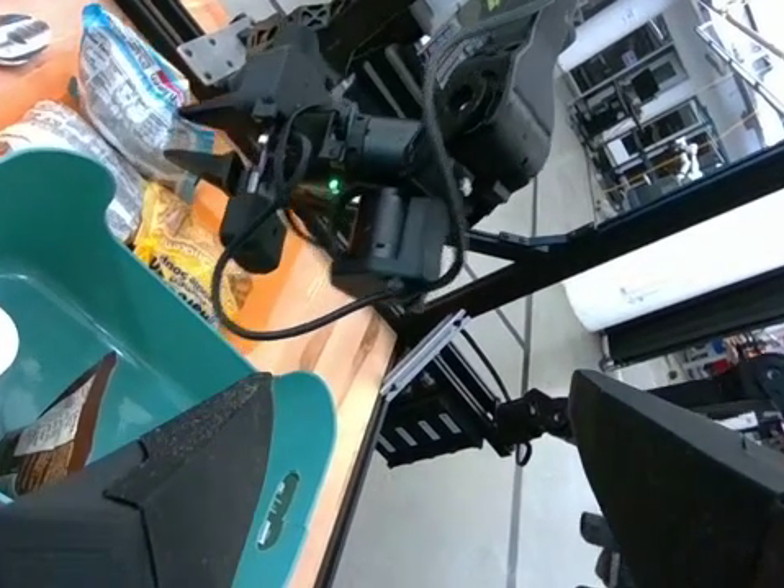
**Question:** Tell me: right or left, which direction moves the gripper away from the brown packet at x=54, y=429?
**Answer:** Right

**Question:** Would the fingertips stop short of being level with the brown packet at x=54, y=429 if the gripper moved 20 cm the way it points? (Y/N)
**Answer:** N

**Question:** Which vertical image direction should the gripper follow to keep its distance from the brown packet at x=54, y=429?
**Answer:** Up

